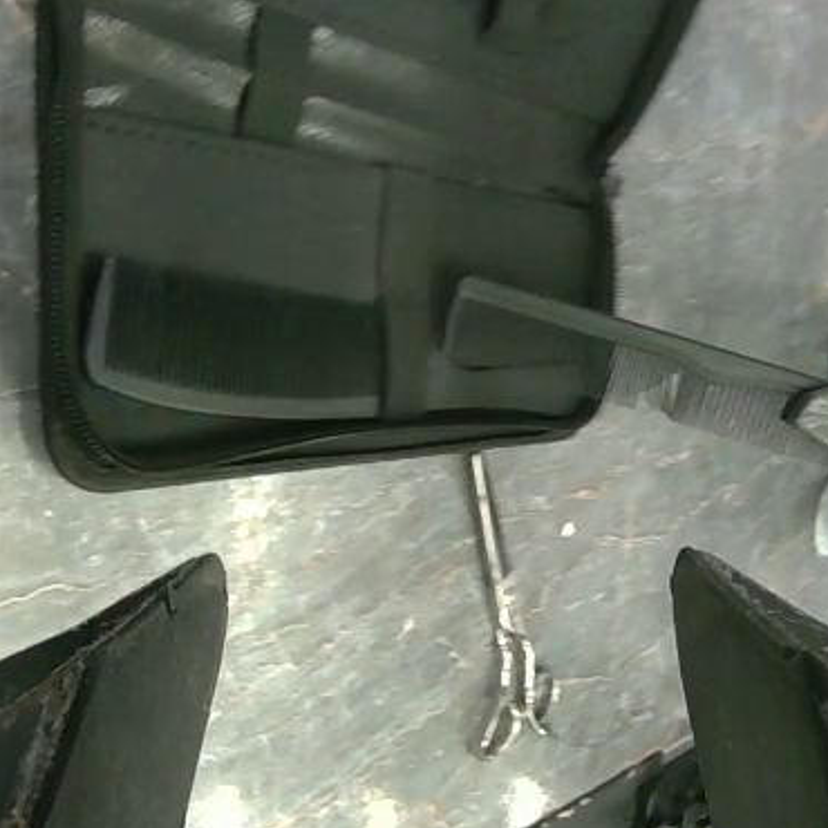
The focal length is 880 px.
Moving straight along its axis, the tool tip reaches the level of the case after 14.1 cm.
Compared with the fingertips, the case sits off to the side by 3.9 cm to the left.
